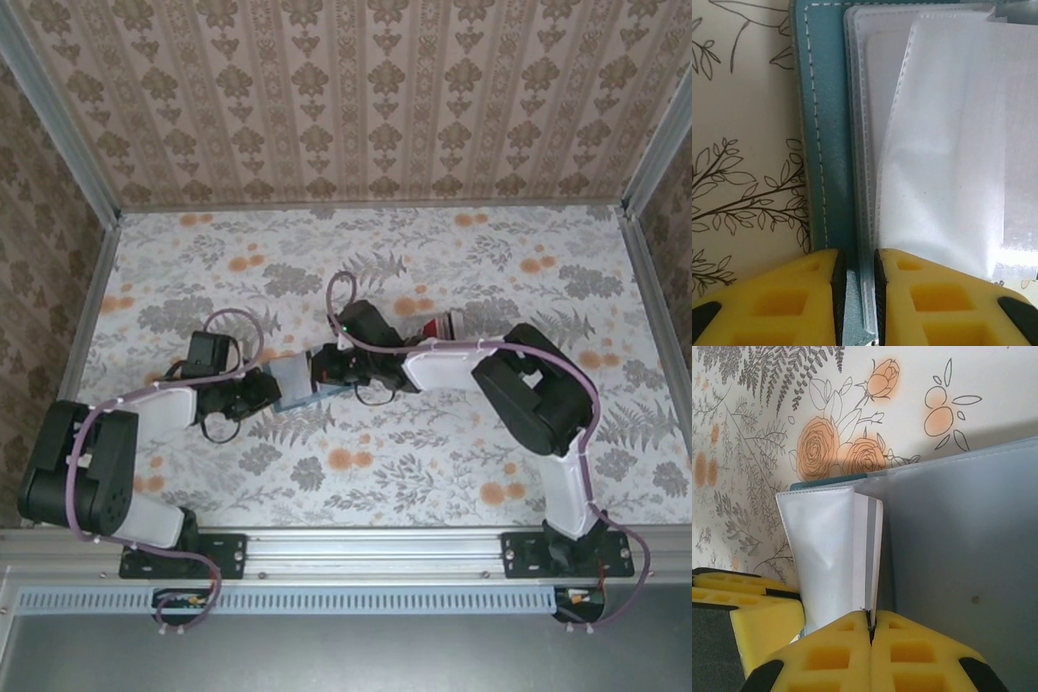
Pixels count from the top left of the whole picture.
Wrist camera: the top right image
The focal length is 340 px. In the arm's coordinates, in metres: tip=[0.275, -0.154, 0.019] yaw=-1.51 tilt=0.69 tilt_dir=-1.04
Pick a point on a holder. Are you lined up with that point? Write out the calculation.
Holder: pixel (819, 106)
Where the gripper would land if lowered straight down: (858, 263)
Offset right in the picture ≈ -0.010 m
Offset up in the picture ≈ 0.045 m
Picture right, in the arm's axes = (cos(yaw), sin(yaw)) = (cos(-1.51), sin(-1.51)) = (0.061, -0.998)
Picture up, in the arm's axes = (-sin(yaw), cos(yaw)) = (0.998, 0.061)
Move = offset right · picture right + offset up · picture up = -0.010 · (0.061, -0.998) + 0.045 · (0.998, 0.061) = (0.044, 0.013) m
New position = tip + move = (0.275, -0.154) + (0.044, 0.013) = (0.319, -0.141) m
Distance to move = √(0.044² + 0.013²) = 0.046 m
Lined up (within 0.02 m)? 0.046 ≥ 0.02, so no
